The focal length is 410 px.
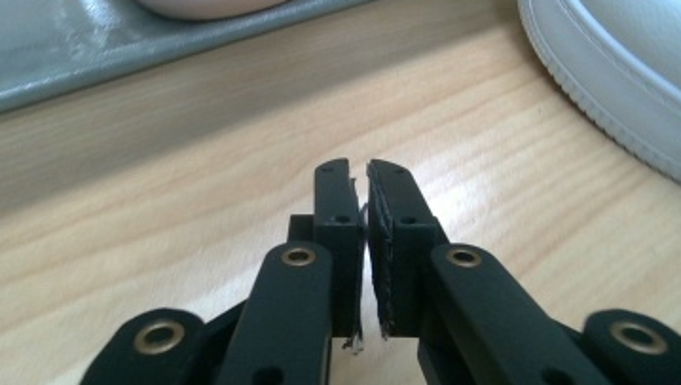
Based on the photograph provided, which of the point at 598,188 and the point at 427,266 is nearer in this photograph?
the point at 427,266

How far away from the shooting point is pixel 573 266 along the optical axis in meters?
0.144

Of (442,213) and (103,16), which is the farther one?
(103,16)

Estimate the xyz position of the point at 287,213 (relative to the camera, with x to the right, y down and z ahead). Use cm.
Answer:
(-1.8, 0.7, 14.0)

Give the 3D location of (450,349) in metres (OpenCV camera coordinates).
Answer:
(0.020, 0.028, 0.073)

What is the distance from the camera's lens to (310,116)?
16.5 cm

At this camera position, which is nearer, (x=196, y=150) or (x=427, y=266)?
(x=427, y=266)

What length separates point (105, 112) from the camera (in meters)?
0.152

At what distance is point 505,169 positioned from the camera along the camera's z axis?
0.163m

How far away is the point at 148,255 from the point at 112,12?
0.118 metres

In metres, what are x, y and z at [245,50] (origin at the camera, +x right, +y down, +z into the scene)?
(-0.042, -0.062, 0.180)

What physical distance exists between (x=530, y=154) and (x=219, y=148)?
4.85 inches

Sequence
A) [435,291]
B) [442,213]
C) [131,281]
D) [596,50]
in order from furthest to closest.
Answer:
[596,50], [442,213], [131,281], [435,291]

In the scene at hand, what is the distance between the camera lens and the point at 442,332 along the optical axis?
0.073m

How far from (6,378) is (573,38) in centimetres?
22.9

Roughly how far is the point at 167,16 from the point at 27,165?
0.083m

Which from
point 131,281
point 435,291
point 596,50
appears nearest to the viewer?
point 435,291

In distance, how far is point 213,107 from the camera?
0.161m

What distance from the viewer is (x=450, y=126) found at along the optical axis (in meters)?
0.172

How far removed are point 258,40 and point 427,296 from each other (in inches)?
5.82

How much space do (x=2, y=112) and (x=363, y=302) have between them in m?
0.146

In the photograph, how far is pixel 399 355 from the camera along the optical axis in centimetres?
12.0

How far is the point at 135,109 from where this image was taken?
155 mm
